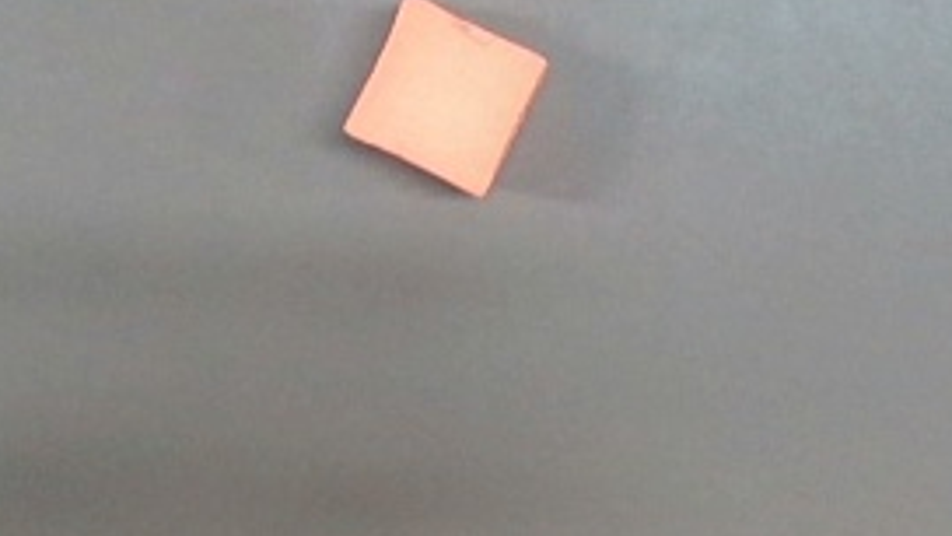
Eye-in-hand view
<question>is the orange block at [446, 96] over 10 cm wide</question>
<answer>No</answer>
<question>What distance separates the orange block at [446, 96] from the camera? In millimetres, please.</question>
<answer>Around 540 mm</answer>
